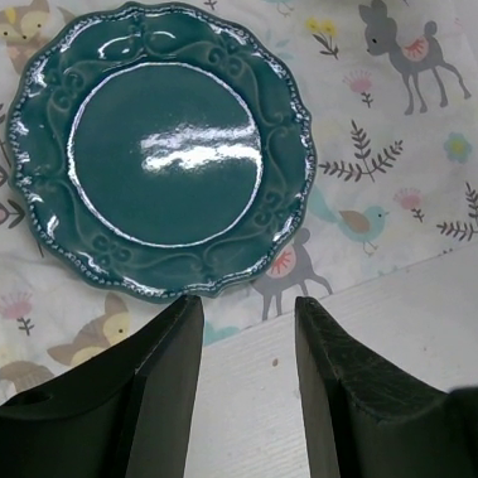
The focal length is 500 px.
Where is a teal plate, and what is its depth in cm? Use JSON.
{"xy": [162, 143], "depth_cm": 34.1}
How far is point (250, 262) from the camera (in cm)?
34.0
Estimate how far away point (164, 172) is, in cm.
34.0
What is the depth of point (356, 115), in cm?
38.8
